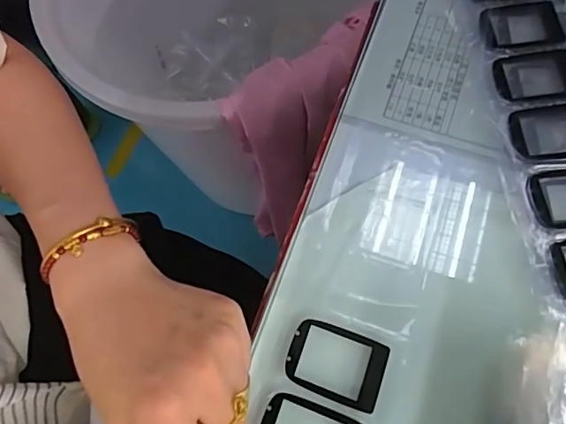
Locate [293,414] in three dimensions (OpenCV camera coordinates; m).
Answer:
(0.006, 0.105, 0.268)

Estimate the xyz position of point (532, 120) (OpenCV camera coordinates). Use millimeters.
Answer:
(157, -58, 308)

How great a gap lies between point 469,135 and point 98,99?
43.4cm

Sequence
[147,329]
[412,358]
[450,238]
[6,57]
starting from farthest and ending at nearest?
[6,57] > [450,238] > [412,358] > [147,329]

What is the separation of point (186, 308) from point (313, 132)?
1.118 feet

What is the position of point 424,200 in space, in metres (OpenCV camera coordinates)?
(0.088, -0.008, 0.305)

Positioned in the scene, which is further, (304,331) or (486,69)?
(486,69)

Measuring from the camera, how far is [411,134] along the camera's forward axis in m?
0.32

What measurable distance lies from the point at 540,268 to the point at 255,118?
1.134 feet

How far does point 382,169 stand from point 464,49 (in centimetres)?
10.6

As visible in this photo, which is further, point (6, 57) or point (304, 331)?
point (6, 57)

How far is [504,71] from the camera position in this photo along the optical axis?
0.32 meters

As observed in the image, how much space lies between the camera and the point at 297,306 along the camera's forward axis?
28.5 centimetres

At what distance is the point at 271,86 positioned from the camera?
54.8cm

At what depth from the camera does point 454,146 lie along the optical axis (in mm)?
314

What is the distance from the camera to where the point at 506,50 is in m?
0.32

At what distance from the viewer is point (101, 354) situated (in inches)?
9.40

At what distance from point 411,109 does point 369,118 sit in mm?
29

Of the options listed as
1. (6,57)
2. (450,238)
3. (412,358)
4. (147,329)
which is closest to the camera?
(147,329)

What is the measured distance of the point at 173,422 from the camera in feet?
0.70

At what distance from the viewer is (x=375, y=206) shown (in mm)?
307

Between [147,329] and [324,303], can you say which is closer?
[147,329]
